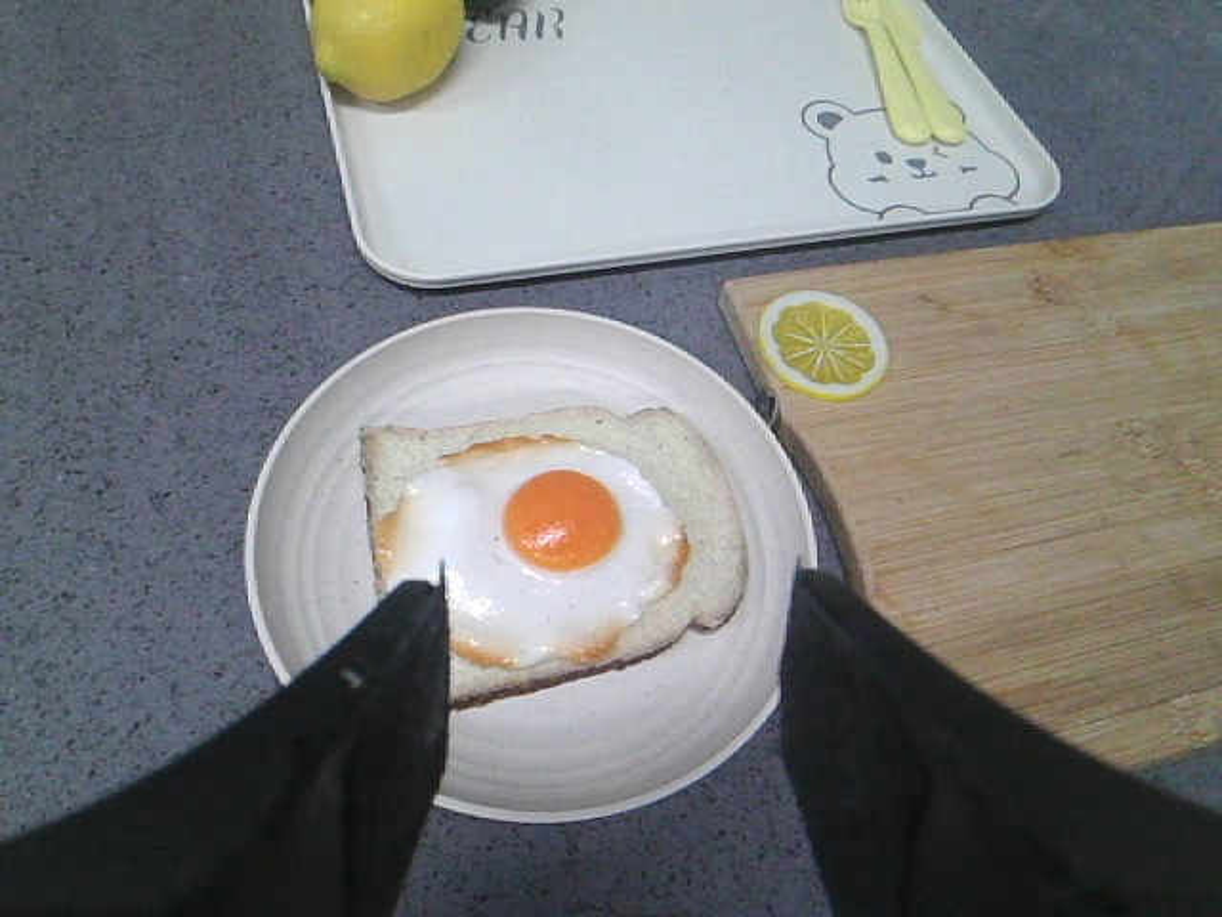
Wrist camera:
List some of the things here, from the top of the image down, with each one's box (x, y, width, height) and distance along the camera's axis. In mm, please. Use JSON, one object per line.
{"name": "white bear tray", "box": [323, 0, 737, 287], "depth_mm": 487}
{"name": "yellow fruit", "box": [311, 0, 153, 101], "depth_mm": 440}
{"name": "yellow spoon", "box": [842, 0, 90, 145], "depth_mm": 530}
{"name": "wooden cutting board", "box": [722, 224, 500, 544], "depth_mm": 385}
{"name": "lemon slice", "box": [758, 290, 132, 111], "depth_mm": 408}
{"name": "white round plate", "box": [246, 308, 569, 513], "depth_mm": 311}
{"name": "bread slice", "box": [361, 407, 386, 300], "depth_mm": 358}
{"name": "fried egg", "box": [374, 436, 313, 233], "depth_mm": 324}
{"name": "black object", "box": [781, 571, 441, 346], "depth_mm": 80}
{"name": "black object", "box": [0, 583, 449, 334], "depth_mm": 75}

